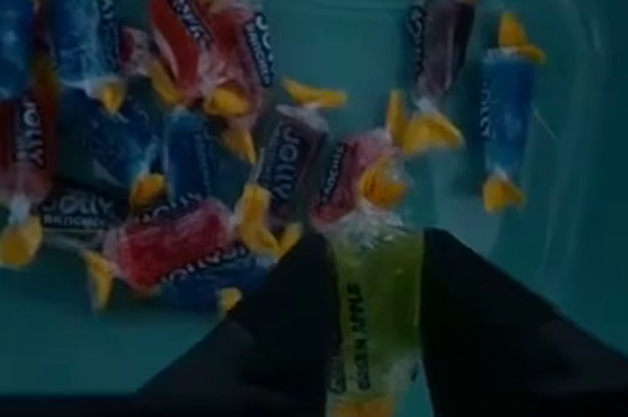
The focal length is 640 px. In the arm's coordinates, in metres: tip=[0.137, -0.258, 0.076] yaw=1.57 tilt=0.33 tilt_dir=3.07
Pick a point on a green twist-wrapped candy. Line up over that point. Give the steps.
Green twist-wrapped candy: pixel (373, 320)
Going straight down, the gripper lands at: (359, 256)
Error right in the image ≈ 0.001 m
Error up in the image ≈ -0.007 m
Image right, in the arm's axes = (cos(yaw), sin(yaw)) = (cos(1.57), sin(1.57)) = (0.001, 1.000)
Image up, in the arm's axes = (-sin(yaw), cos(yaw)) = (-1.000, 0.001)
Move = error right * image right + error up * image up = 0.001 * (0.001, 1.000) + (-0.007) * (-1.000, 0.001) = (0.007, 0.001) m
Target = tip + move = (0.137, -0.258) + (0.007, 0.001) = (0.144, -0.257) m
Length of the move = sqrt(0.007^2 + 0.001^2) = 0.007 m
Already lined up (within 0.02 m)? 0.007 < 0.02, so yes
